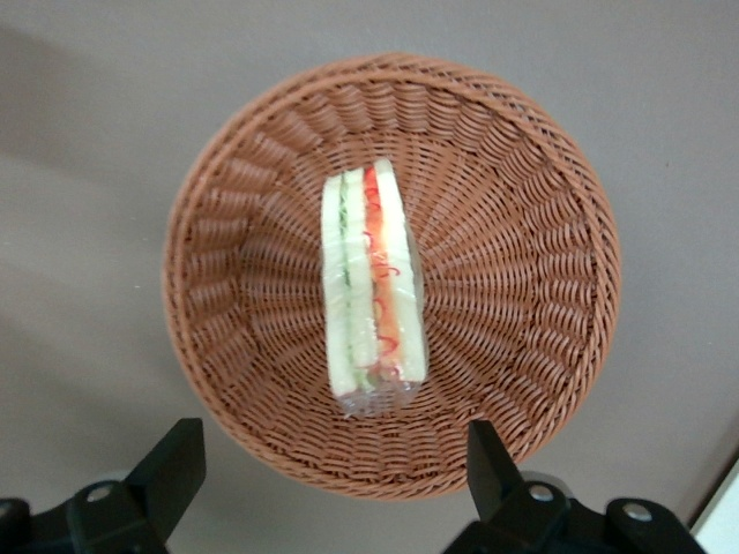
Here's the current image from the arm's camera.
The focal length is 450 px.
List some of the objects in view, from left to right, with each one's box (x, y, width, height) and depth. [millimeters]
- brown wicker basket: [164, 54, 456, 446]; 315 mm
- wrapped sandwich: [321, 159, 106, 256]; 221 mm

